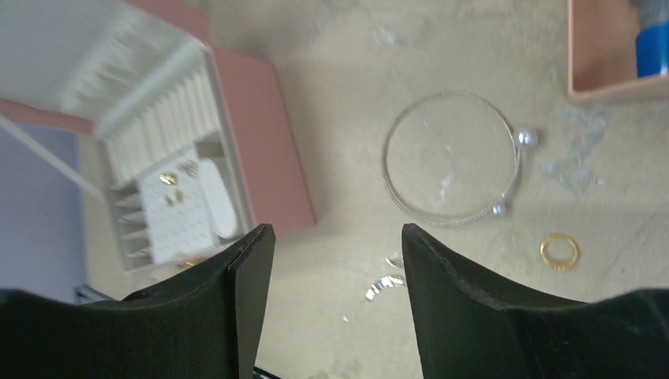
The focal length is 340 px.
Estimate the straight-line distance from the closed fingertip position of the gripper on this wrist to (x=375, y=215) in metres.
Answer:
0.160

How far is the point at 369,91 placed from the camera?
297 millimetres

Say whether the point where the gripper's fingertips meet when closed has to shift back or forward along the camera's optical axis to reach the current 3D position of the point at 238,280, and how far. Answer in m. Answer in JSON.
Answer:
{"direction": "back", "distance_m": 0.054}

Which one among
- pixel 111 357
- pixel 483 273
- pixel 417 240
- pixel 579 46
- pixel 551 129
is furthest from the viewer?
pixel 551 129

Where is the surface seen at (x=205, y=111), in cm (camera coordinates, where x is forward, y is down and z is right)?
(31.0, -7.6, -12.3)

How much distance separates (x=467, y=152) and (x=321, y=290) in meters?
0.194

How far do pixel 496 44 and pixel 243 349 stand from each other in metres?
0.249

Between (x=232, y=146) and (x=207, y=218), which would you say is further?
(x=207, y=218)

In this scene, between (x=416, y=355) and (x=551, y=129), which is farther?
(x=416, y=355)

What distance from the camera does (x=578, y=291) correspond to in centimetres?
23.0

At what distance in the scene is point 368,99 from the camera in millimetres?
299

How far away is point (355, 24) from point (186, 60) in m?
0.152

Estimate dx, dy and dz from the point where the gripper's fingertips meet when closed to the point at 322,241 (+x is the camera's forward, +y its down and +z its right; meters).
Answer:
(0.191, 0.030, -0.017)

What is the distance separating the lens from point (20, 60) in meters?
0.291

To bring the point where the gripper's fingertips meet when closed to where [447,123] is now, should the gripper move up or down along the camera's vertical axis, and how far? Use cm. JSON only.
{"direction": "up", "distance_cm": 7.1}

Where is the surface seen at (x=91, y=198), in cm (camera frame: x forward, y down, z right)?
(60.7, 0.6, -44.8)

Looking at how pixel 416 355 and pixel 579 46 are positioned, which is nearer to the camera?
pixel 579 46

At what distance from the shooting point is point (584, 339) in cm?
4.3

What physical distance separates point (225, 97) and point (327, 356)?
270 millimetres

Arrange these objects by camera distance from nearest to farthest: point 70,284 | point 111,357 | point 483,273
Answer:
point 111,357, point 483,273, point 70,284

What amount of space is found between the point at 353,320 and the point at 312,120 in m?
0.198

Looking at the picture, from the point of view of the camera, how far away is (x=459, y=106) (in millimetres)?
259

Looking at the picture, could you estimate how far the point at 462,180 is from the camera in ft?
0.863

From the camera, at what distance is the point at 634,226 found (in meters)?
0.211

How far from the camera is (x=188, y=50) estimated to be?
296mm

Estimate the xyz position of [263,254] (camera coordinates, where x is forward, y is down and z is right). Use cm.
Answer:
(12.5, 2.2, -2.8)

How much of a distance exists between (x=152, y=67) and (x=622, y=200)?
15.39 inches
